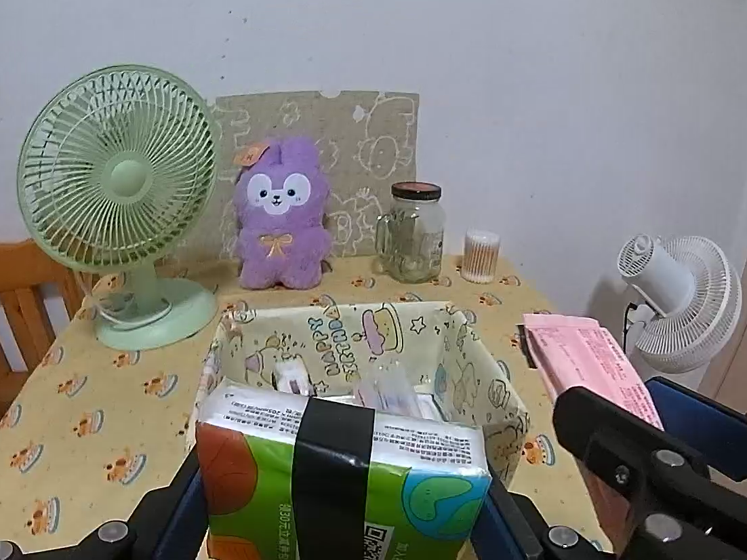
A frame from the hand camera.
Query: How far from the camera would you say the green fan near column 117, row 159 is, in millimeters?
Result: About 324 millimeters.
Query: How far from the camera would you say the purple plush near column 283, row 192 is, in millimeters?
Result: About 556 millimeters.
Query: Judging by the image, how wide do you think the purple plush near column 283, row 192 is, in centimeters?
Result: Around 12 centimeters, I'd say.
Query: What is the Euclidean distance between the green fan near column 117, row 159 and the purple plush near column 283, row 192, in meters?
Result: That's roughly 0.27 meters.
